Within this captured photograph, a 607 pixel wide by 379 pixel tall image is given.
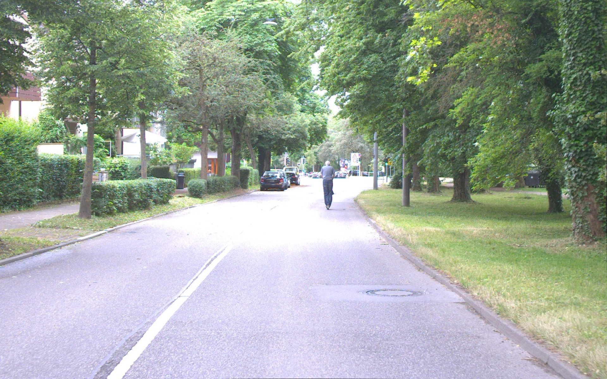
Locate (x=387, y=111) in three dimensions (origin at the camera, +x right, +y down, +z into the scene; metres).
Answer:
(3.05, -2.63, 38.52)

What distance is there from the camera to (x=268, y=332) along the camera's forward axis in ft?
33.4

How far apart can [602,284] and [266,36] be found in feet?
176

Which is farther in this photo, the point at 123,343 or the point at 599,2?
the point at 599,2

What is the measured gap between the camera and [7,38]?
18458mm

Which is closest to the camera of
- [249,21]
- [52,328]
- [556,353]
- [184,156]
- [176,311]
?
[556,353]

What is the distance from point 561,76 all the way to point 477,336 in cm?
1300

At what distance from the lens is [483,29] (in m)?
20.8

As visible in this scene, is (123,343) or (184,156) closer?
(123,343)

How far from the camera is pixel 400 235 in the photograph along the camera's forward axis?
23920 millimetres

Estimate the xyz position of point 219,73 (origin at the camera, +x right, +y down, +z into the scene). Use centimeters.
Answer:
(-470, -639, 6189)

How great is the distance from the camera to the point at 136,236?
81.8ft

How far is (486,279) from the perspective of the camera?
45.4 feet

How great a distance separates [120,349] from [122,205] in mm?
21521

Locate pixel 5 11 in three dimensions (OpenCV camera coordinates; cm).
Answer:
(-489, -287, 1793)

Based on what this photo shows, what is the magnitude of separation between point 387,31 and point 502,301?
27654mm

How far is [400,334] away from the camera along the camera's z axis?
1033cm

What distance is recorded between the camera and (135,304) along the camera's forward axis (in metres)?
12.2

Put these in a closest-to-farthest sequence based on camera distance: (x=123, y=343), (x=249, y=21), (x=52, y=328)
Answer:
1. (x=123, y=343)
2. (x=52, y=328)
3. (x=249, y=21)

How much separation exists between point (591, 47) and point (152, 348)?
1152cm

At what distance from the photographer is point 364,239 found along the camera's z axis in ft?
80.8

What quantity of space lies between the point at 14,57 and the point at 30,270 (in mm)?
4000

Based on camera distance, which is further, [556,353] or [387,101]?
[387,101]
